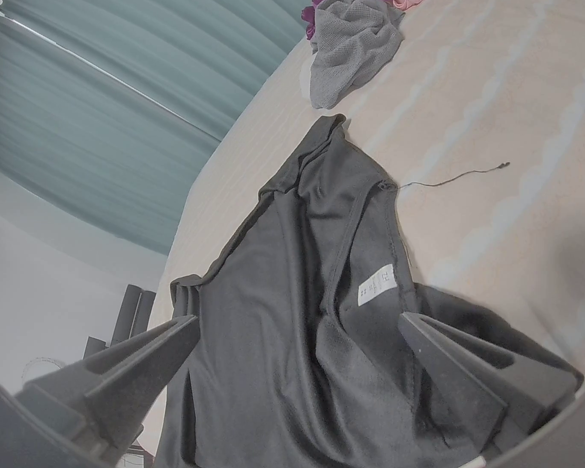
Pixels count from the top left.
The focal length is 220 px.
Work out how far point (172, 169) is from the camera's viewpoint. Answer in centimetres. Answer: 165.3 centimetres
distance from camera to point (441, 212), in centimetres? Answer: 14.0 centimetres
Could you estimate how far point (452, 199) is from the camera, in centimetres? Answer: 13.6 centimetres
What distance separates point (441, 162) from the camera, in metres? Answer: 0.150 metres
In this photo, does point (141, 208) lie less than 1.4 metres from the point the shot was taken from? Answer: No
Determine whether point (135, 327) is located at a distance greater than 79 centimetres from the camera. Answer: Yes
